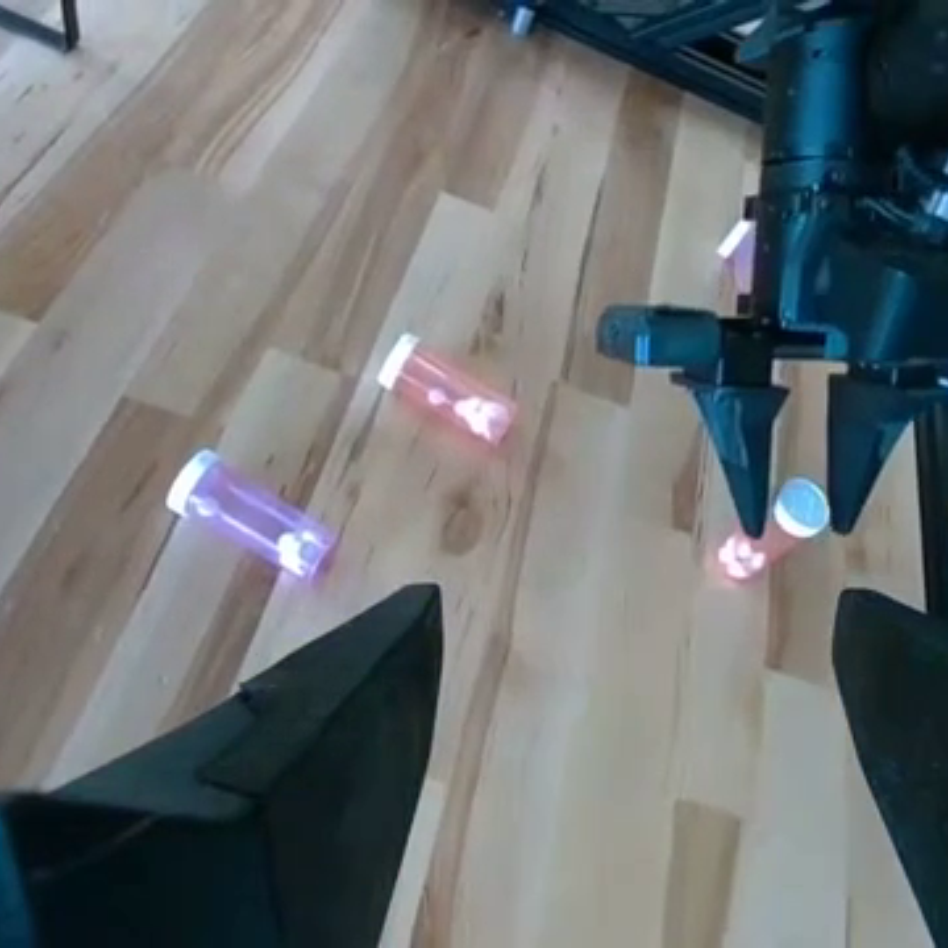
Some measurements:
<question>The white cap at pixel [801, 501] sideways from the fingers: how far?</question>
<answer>Right: 8.9 cm</answer>
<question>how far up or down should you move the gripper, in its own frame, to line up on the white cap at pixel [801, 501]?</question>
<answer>Down: 8.4 cm</answer>
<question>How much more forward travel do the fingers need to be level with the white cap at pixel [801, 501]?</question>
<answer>26.0 cm</answer>
